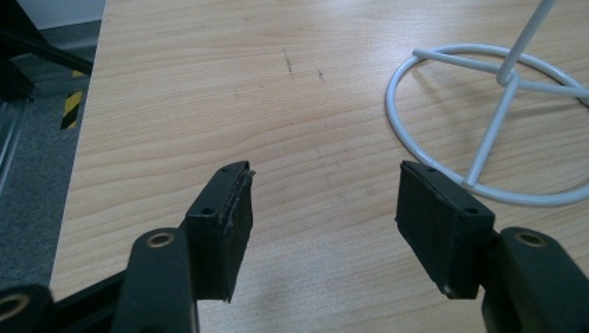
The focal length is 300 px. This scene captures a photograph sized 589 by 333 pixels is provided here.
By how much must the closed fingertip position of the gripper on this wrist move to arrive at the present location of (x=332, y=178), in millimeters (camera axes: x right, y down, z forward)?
(12, -1, 61)

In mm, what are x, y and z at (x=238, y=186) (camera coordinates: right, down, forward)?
(-16, 6, 88)

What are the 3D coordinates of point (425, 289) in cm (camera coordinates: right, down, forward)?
(6.1, 5.7, 13.9)

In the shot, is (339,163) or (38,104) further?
(38,104)

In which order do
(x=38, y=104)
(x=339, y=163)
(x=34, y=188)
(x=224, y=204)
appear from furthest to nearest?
1. (x=38, y=104)
2. (x=34, y=188)
3. (x=339, y=163)
4. (x=224, y=204)

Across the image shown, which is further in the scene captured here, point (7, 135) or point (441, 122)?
point (7, 135)

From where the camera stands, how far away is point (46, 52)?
1.103m

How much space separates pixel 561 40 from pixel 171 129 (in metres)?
0.308

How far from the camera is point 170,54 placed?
24.5cm

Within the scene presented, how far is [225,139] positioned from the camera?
19.3cm

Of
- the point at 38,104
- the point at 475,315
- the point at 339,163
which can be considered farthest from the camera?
the point at 38,104

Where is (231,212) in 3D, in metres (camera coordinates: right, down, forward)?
(-0.016, 0.012, 0.078)

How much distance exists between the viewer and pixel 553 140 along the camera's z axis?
0.184 m

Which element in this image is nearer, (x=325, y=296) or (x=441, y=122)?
(x=325, y=296)

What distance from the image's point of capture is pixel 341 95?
212 millimetres

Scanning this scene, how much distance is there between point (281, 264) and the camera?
0.148 meters

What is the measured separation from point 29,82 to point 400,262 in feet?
5.551

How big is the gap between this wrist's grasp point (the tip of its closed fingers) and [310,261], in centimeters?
5.3

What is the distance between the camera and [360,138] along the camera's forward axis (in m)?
0.191

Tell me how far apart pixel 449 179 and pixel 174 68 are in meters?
0.218

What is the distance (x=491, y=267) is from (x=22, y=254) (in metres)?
1.202

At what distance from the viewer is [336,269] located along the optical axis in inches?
5.73

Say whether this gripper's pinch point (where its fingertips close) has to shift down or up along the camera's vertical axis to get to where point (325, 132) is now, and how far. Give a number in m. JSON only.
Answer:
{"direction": "up", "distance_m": 0.029}

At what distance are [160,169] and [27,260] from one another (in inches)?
40.23

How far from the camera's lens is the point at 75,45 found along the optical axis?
54.06 inches

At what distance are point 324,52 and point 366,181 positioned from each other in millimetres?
122

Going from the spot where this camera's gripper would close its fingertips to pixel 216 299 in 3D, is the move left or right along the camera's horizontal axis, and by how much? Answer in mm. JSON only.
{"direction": "left", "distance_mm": 29}
